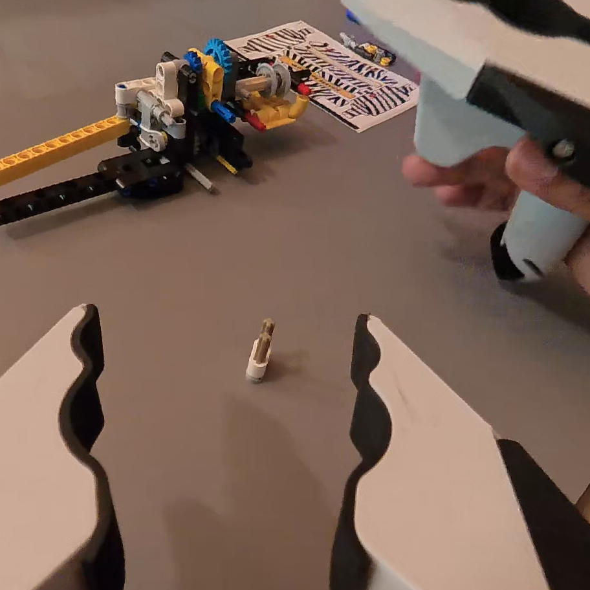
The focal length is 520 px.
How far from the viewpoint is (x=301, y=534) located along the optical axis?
17.5 centimetres

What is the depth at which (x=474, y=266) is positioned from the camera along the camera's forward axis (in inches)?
12.28

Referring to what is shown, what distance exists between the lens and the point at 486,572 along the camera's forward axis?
0.067 metres

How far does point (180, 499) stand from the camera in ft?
0.564

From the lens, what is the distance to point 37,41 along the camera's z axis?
383 millimetres

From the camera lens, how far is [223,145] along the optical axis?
0.311 meters
